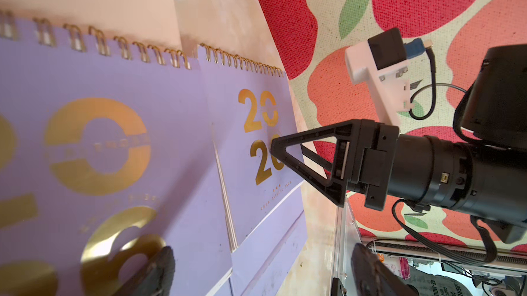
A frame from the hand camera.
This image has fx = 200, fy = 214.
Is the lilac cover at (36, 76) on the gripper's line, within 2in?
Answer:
No.
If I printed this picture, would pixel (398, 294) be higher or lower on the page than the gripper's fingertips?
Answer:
Lower.
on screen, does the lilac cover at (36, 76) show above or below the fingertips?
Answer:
Above.
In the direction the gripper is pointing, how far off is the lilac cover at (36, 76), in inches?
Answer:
0.2in.
